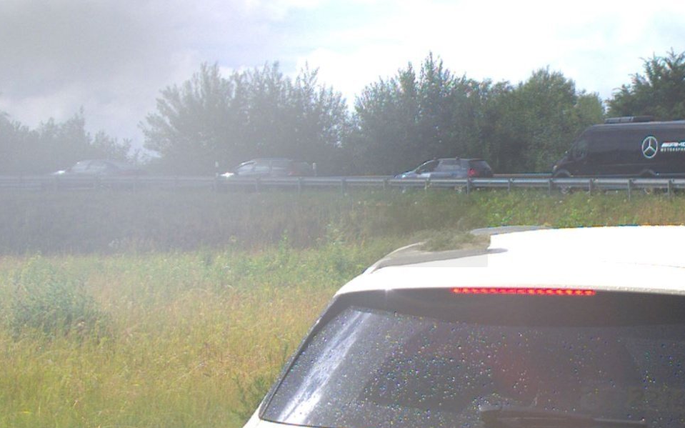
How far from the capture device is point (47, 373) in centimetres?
2115

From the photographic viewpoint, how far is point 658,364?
5.47 metres

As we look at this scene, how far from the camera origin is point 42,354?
2196 cm

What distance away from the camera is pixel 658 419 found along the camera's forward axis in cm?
537

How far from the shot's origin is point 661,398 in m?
5.56

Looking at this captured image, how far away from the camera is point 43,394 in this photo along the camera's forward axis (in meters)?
20.5

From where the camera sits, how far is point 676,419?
5.34m
